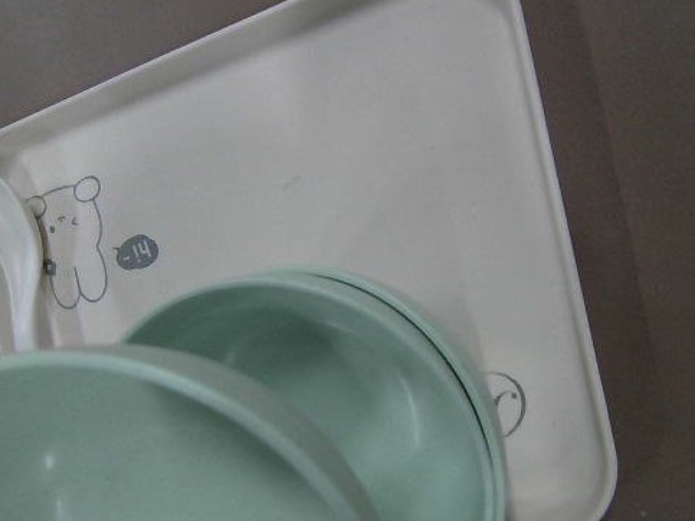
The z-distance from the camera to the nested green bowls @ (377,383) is 26cm.
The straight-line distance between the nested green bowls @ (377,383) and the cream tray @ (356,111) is 11cm.
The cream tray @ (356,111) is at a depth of 27cm.
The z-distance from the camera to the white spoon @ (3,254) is 35cm.
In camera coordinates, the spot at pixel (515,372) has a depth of 25cm.
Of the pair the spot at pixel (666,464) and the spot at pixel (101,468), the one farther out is the spot at pixel (666,464).
